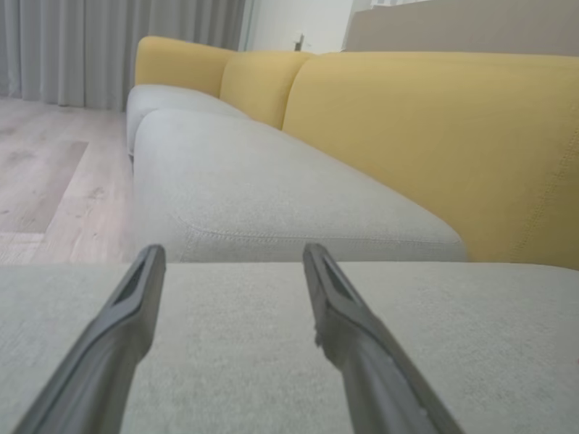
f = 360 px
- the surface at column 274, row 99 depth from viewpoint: 1628 mm.
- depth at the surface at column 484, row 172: 732 mm.
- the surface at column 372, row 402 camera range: 69 mm.
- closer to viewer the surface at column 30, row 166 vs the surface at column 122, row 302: The surface at column 122, row 302.
